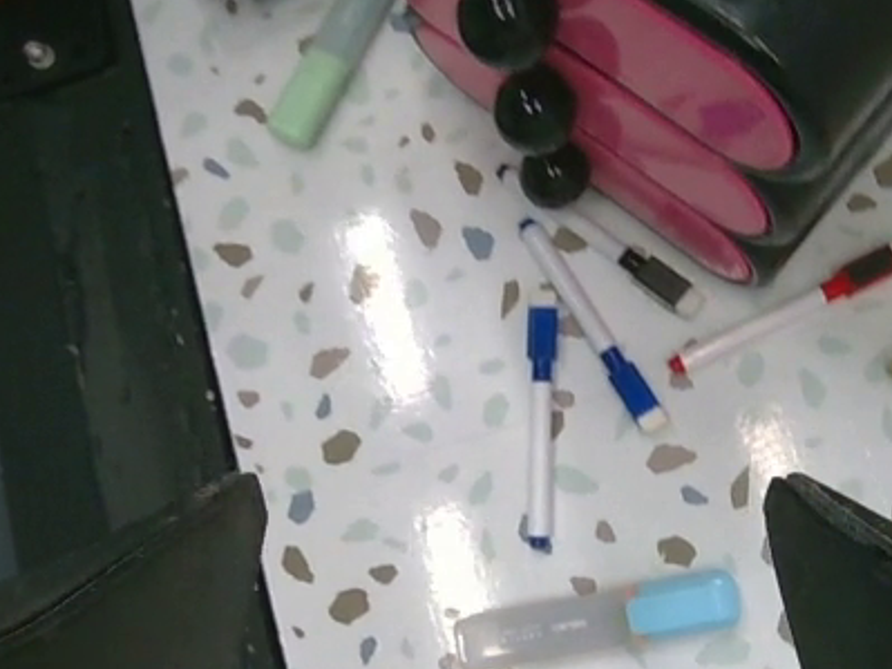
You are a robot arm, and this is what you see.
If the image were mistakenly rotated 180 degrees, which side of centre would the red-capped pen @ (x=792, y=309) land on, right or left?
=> left
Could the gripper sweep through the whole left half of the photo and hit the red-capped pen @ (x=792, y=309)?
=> no
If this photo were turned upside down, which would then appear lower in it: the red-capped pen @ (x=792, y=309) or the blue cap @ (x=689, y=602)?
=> the red-capped pen
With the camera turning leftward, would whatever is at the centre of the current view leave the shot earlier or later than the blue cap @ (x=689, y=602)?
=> later
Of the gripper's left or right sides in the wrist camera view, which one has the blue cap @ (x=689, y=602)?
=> right
